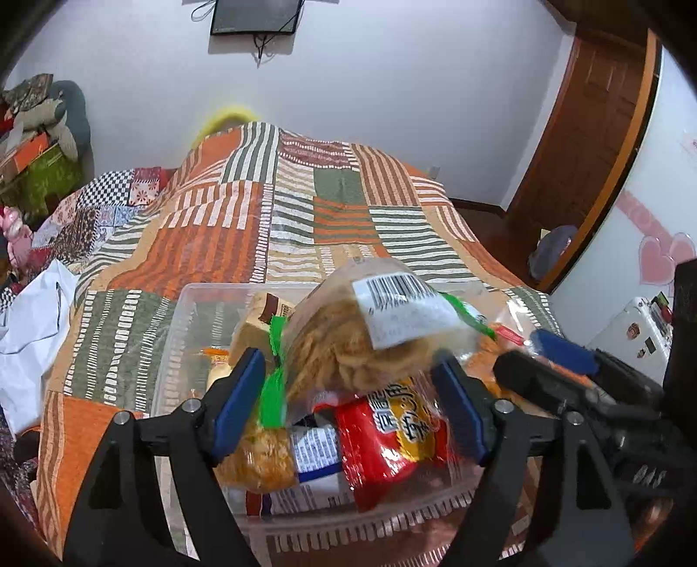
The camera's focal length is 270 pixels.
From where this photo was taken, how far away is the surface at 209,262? 32.6 centimetres
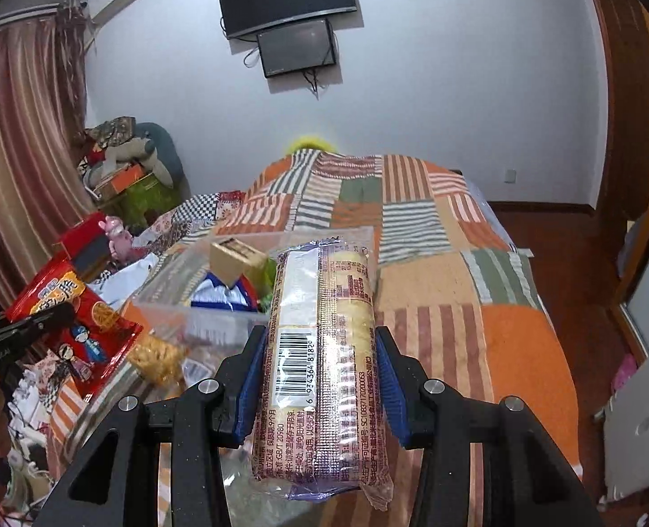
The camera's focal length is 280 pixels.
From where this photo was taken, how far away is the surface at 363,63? 119.9 centimetres
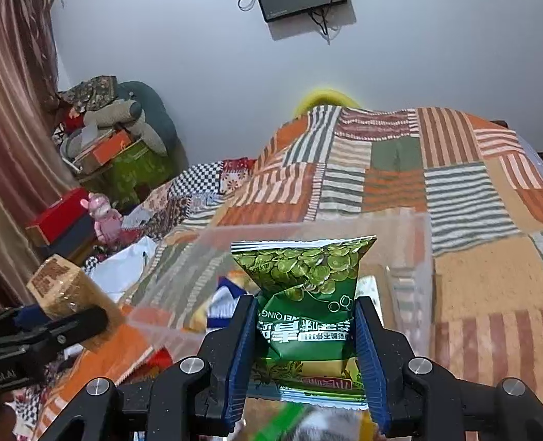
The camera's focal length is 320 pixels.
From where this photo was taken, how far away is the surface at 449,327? 22.3 centimetres
